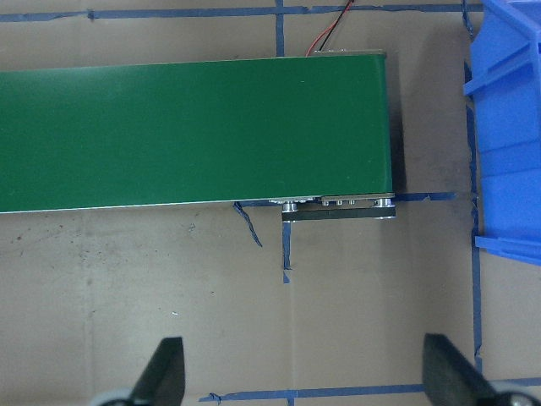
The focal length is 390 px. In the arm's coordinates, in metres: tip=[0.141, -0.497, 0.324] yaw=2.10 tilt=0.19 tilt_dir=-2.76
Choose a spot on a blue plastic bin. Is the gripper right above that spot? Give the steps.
Blue plastic bin: pixel (504, 86)
Spot straight below the gripper: (276, 268)
Gap right in the image ~ 0.248 m
Gap up in the image ~ 0.197 m
Image right, in the arm's axes = (cos(yaw), sin(yaw)) = (cos(2.10), sin(2.10)) = (-0.505, 0.863)
Image up, in the arm's axes = (-sin(yaw), cos(yaw)) = (-0.863, -0.505)
Move = gap right * image right + gap up * image up = 0.248 * (-0.505, 0.863) + 0.197 * (-0.863, -0.505) = (-0.295, 0.115) m
Goal = tip + move = (0.141, -0.497) + (-0.295, 0.115) = (-0.154, -0.382) m
Distance to move = sqrt((-0.295)**2 + 0.115**2) = 0.317 m
Lined up (within 0.02 m)? 0.317 >= 0.02, so no
